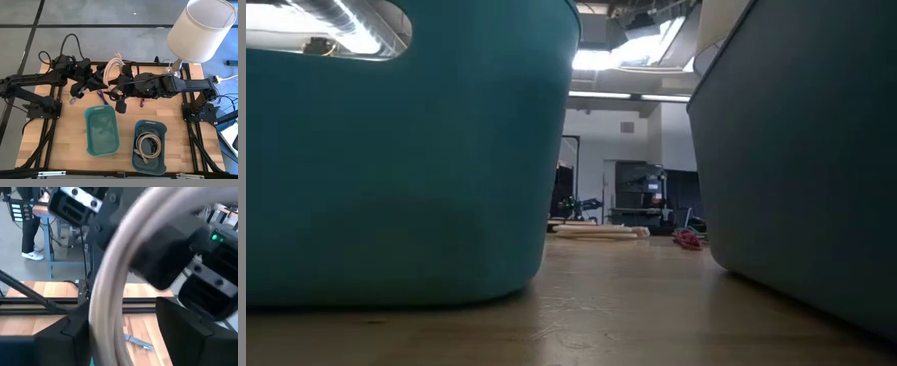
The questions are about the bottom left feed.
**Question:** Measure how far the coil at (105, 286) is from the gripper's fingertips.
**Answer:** 3.7 cm from the fingertips.

